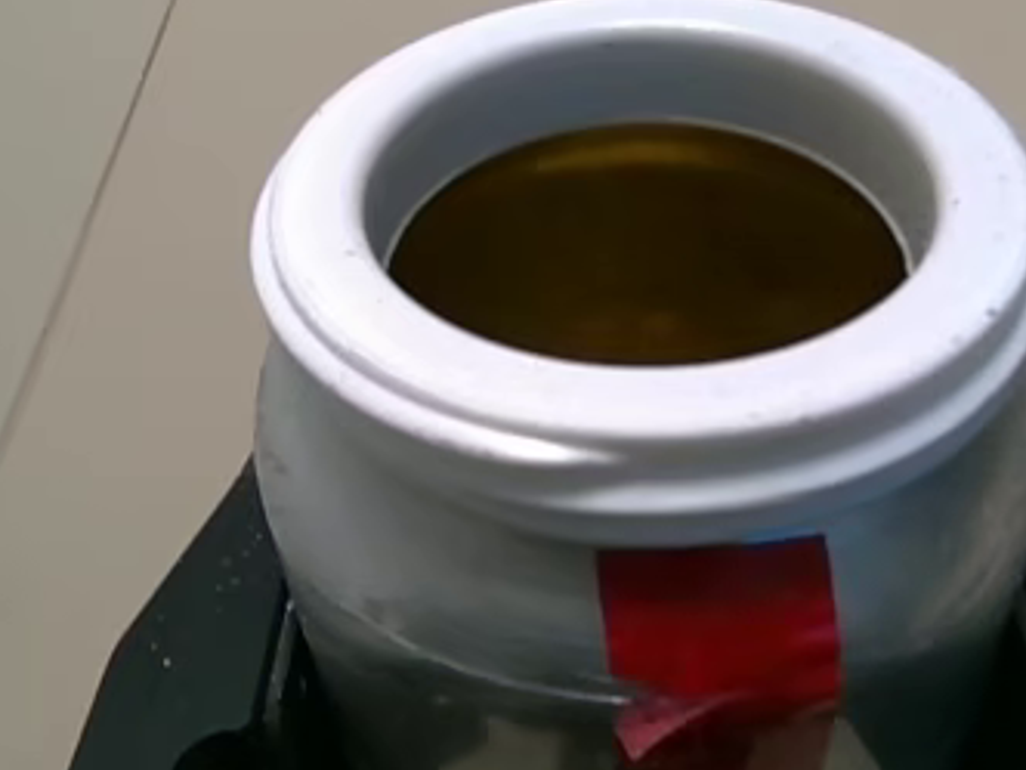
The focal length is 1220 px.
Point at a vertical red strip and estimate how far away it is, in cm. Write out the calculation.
Location: (727, 632)
Edge pixels: (619, 736), (829, 722)
Size in pixels = sqrt((829 - 619)**2 + (736 - 722)**2) = 210 px
Physical size ~ 1.3 cm
Distance = focal length * physical size / size in pixels = 1220 * 1.3 / 210 = 7.6 cm
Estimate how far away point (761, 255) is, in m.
0.10
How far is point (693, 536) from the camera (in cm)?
6.7
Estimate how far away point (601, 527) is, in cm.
6.7
